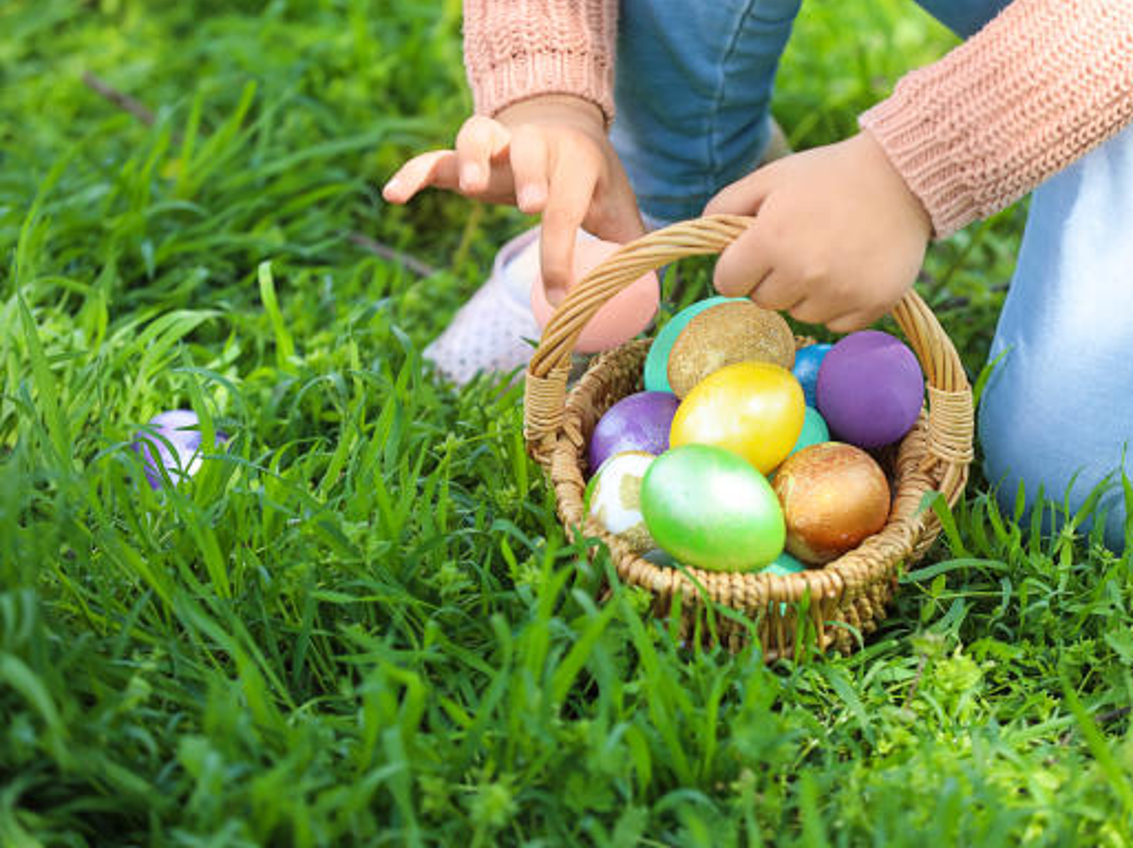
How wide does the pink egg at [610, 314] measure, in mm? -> Around 48 millimetres across.
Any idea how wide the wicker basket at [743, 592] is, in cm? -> Maybe 16.3 centimetres.
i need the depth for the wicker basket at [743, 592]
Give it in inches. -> It's 27.0 inches away.
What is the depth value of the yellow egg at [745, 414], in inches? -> It's about 29.2 inches away.
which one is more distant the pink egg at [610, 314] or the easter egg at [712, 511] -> The pink egg.
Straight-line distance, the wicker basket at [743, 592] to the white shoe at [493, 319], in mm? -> Best guess: 246 millimetres.
